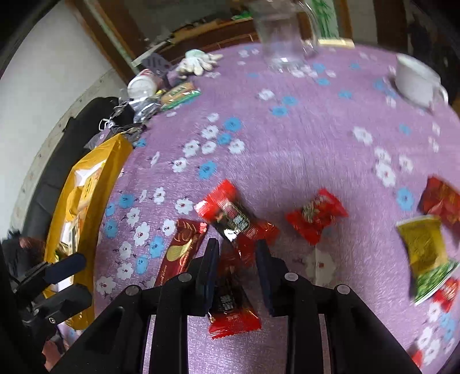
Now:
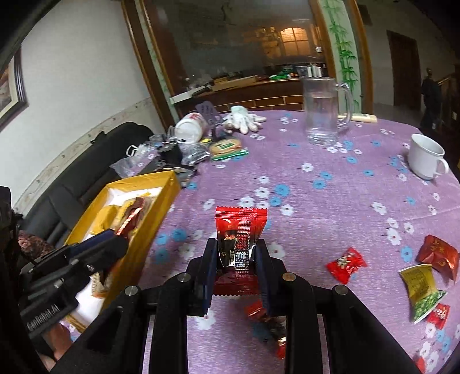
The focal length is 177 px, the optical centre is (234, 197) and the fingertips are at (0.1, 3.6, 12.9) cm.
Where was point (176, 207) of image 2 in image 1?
[125, 171]
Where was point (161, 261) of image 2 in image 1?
[111, 234]
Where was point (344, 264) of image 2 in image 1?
[312, 213]
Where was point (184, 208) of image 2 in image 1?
[131, 169]
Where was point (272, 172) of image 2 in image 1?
[224, 107]
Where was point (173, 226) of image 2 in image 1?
[119, 192]
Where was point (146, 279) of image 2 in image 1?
[100, 256]
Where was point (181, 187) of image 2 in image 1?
[133, 147]
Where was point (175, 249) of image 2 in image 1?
[124, 217]
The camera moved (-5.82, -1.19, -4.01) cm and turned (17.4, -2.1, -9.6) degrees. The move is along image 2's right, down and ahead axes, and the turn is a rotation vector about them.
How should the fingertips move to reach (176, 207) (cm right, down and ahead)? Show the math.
Match in image 1: (125, 171)
Lens distortion: too large to triangulate
Estimated depth ≈ 27.6 cm
Right of the camera ≈ -9.3 cm
Down from the camera ≈ 1.6 cm
From the fingertips = (right, down, depth) - fingertips = (-9.3, 1.6, 27.6) - (0.1, 3.6, 12.9) = (-9.4, -2.0, 14.7) cm
Would the fingertips close on that exact spot? no
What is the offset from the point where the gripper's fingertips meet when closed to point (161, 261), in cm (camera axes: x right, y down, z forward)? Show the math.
Match in image 1: (111, 234)
Lens distortion: too large to triangulate
Estimated depth ≈ 19.8 cm
Right of the camera ≈ -9.2 cm
Down from the camera ≈ 7.9 cm
From the fingertips = (right, down, depth) - fingertips = (-9.2, 7.9, 19.8) - (0.1, 3.6, 12.9) = (-9.3, 4.3, 6.9) cm
Would the fingertips close on that exact spot? no
